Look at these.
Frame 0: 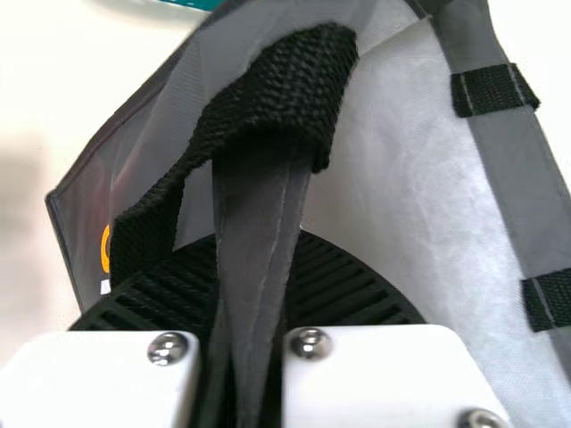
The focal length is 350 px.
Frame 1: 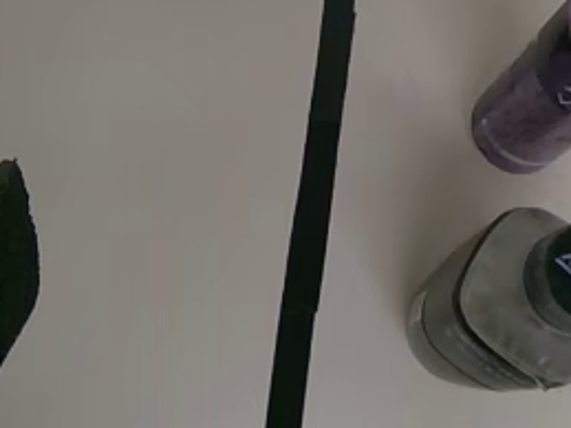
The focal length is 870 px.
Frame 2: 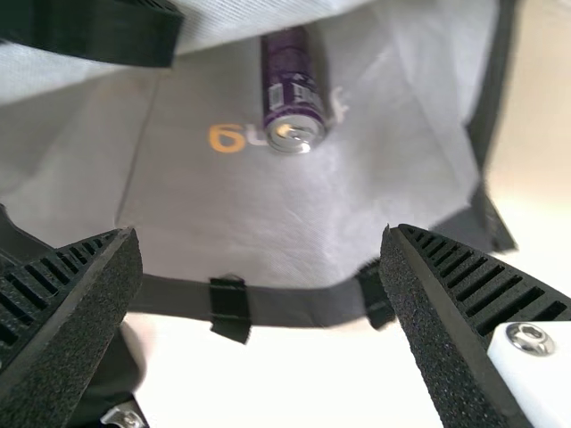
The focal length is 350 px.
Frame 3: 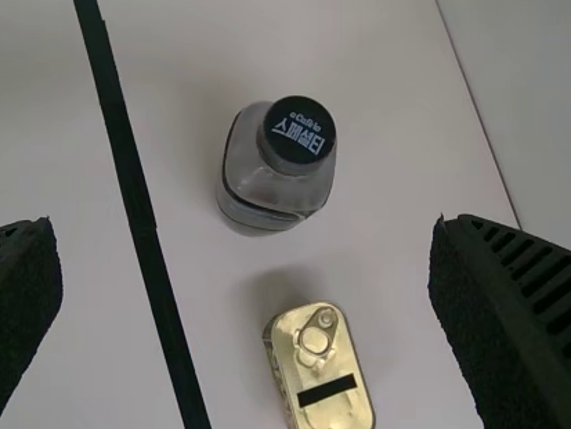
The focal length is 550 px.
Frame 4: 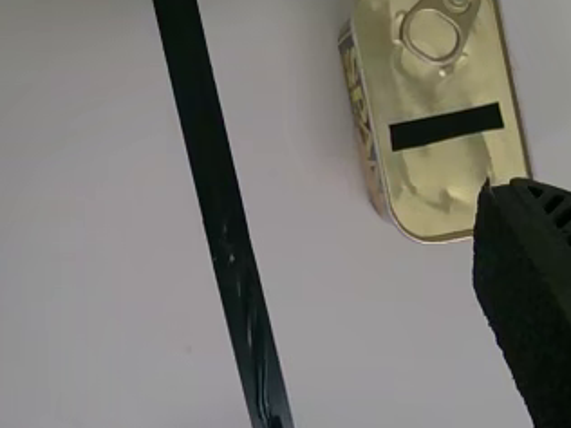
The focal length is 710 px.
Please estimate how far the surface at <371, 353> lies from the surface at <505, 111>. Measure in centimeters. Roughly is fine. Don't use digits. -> Twelve centimetres.
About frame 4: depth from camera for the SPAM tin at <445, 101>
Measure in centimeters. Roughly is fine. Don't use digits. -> Twenty-six centimetres.
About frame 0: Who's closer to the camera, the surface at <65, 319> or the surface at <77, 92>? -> The surface at <65, 319>.
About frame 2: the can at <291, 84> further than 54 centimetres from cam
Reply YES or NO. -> NO.
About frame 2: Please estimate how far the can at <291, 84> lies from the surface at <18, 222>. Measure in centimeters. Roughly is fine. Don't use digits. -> Twenty-four centimetres.
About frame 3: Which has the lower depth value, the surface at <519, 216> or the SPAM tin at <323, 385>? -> The SPAM tin at <323, 385>.
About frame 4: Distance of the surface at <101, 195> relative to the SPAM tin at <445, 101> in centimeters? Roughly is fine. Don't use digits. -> Fifteen centimetres.
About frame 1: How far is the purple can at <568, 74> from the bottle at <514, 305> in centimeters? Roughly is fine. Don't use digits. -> Eleven centimetres.
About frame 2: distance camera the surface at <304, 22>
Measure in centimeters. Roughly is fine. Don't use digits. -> Sixteen centimetres.
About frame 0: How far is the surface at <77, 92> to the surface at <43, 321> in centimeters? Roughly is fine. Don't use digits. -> Twenty-eight centimetres.
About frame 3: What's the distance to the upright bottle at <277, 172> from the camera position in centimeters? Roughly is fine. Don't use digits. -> Twenty-nine centimetres.
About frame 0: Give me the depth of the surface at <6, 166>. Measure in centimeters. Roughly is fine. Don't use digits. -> Thirty-nine centimetres.
